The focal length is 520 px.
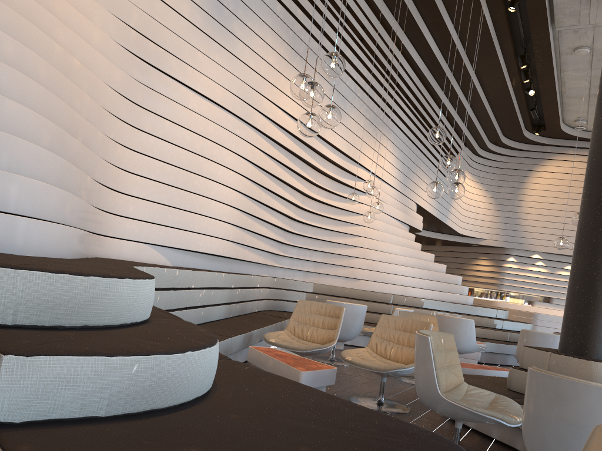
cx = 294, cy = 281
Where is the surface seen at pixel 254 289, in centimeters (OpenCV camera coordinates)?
(-56, 11, 717)

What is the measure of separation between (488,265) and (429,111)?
6.89 meters

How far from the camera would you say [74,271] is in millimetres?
1605

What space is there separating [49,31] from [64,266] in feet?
7.03

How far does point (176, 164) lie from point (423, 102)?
7586 millimetres

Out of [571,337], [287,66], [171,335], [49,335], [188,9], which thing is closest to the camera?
[49,335]

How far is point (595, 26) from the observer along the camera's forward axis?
8971mm

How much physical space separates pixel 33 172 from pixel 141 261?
197cm

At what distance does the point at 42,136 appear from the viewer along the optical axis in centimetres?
268

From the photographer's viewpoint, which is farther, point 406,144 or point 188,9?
point 406,144

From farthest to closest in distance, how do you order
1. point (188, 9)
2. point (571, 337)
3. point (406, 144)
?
point (406, 144) > point (188, 9) > point (571, 337)

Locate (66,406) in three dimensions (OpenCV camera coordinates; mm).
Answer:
(-560, 307, 1268)

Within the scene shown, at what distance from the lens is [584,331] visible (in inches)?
149

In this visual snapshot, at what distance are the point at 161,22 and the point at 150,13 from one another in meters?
0.14

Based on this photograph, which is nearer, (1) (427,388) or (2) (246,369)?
(2) (246,369)

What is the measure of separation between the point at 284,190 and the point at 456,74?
19.9ft

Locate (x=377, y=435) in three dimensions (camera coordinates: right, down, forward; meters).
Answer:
(0.25, 0.47, 1.58)

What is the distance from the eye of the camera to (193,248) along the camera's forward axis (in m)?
4.98

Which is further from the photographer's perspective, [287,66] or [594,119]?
[287,66]

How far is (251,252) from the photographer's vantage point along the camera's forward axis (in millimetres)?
6580

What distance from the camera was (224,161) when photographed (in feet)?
17.2

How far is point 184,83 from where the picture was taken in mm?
4569

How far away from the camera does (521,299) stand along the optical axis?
16.4 m
